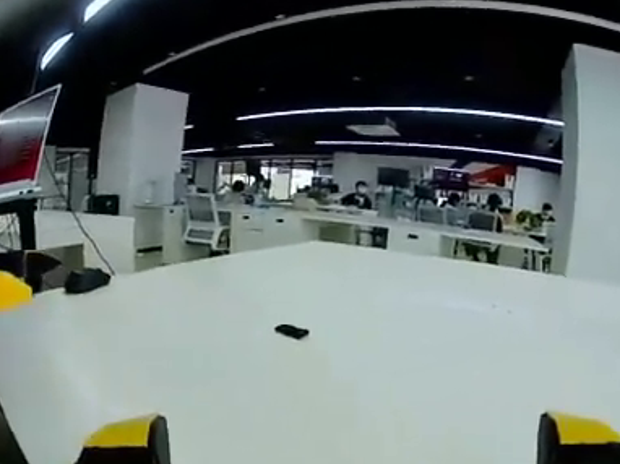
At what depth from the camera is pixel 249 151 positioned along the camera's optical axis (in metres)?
5.674

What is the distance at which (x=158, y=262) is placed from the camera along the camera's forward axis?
158.18 inches

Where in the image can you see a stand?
[26, 224]

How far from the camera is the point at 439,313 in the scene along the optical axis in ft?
1.671

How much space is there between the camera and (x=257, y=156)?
5.626 m

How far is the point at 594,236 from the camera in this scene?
6.893 ft

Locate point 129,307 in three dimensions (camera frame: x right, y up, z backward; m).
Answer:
(-0.280, -0.105, -0.463)

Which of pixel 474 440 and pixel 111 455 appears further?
pixel 474 440

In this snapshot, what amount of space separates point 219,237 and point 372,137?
3.063 meters

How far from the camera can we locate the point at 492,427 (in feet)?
0.717

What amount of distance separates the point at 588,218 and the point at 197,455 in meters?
3.075

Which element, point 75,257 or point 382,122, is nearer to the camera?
point 75,257

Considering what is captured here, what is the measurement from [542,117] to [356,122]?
280.3 centimetres

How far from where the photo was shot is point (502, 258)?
153.67 inches

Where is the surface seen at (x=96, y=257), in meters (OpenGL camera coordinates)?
(-1.327, -0.109, -1.817)

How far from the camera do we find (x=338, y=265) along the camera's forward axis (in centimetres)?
88.9

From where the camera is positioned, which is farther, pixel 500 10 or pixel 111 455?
pixel 500 10

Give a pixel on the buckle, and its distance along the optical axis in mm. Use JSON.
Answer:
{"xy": [292, 331], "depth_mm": 417}

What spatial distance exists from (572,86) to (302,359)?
350.5cm
